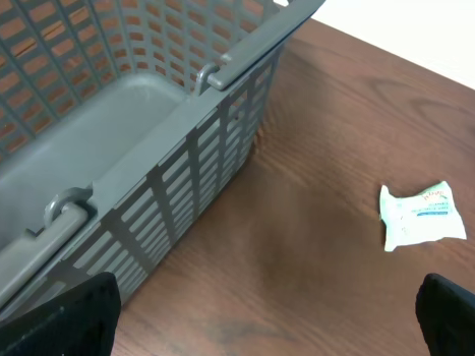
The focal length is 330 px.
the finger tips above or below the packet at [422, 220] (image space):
Below.
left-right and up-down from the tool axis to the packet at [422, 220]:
Right by 8.1 in, down by 6.7 in.
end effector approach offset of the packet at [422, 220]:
11.5 in.
